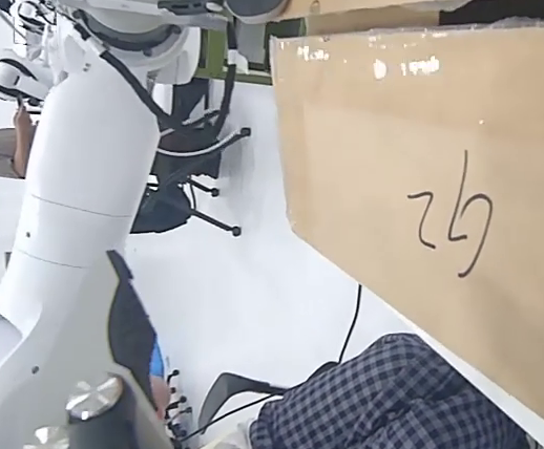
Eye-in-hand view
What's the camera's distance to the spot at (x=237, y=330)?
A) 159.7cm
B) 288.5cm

B

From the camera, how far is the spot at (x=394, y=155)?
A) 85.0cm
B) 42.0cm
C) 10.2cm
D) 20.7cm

D

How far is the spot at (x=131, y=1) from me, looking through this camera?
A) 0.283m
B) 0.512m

A

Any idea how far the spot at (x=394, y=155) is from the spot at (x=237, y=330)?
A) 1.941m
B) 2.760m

B

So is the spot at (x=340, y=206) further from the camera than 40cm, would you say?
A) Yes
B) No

B

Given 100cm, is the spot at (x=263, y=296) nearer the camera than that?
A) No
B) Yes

A

